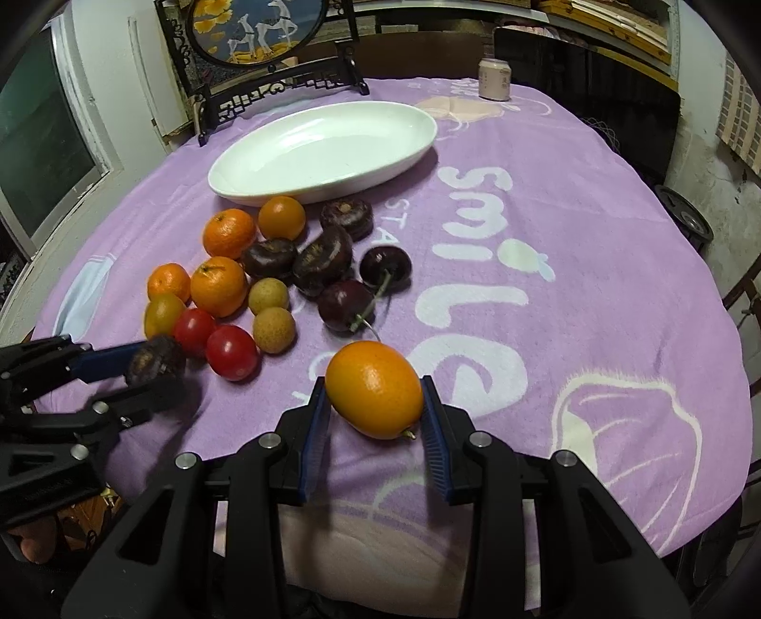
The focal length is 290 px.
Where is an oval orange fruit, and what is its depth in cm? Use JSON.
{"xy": [374, 387], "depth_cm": 9.6}
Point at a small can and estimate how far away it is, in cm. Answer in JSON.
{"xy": [495, 74], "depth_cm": 38.2}
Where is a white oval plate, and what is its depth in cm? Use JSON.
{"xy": [339, 149], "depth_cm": 30.0}
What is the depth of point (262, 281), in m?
0.166
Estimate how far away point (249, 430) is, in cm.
13.0
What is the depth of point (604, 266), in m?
0.164
